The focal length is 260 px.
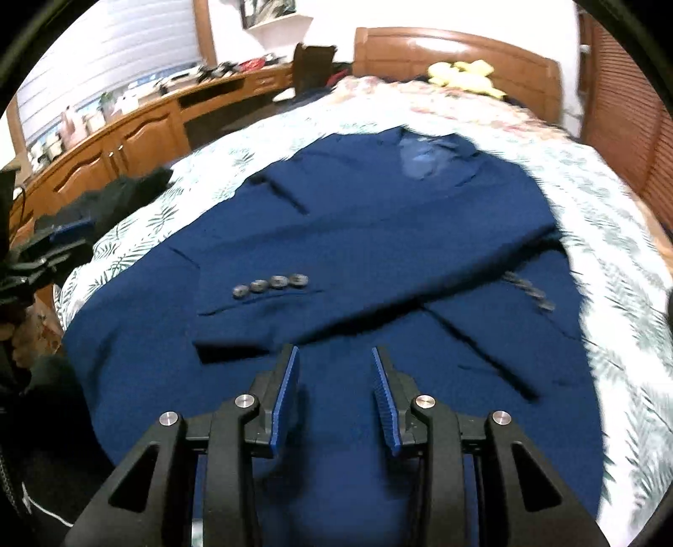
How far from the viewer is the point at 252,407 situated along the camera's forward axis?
0.236 feet

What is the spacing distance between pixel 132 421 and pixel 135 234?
1.218ft

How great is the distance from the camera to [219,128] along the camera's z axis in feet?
3.949

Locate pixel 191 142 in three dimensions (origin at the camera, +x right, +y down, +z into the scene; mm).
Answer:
(-795, -787, 1093)

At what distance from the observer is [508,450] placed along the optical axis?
5.0 cm

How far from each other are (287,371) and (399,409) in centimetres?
4.3

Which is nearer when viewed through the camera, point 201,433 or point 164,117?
point 201,433

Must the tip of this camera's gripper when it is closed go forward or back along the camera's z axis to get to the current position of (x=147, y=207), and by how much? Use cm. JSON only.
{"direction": "forward", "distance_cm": 31.5}

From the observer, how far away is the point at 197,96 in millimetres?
962

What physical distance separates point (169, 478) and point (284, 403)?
4.6 cm

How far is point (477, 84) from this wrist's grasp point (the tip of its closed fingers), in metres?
1.665

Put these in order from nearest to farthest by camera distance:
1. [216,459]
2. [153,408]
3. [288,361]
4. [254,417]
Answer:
1. [216,459]
2. [254,417]
3. [288,361]
4. [153,408]

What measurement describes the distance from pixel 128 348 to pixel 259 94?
68.19 inches

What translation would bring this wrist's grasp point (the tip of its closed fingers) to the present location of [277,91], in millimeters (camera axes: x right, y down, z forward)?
(-422, -1399, 1284)

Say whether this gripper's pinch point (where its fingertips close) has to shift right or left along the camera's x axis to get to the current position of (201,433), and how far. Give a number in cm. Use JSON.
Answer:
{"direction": "left", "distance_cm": 4.3}

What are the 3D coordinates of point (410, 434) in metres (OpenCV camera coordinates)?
(0.021, 0.043, 0.065)

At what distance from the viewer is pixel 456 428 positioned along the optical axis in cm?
6.2

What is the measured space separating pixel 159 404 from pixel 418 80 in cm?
178.9

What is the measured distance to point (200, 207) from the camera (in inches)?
16.59

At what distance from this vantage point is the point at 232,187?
466 millimetres

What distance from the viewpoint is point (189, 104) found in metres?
0.941

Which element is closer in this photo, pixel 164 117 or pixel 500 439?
pixel 500 439

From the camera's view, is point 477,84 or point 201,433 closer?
point 201,433

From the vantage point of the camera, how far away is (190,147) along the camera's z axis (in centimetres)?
109.2

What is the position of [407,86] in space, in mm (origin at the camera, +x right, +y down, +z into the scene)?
(415, -1183, 1158)

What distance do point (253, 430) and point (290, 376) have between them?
2.9cm

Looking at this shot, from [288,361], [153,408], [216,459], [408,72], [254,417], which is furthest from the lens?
[408,72]
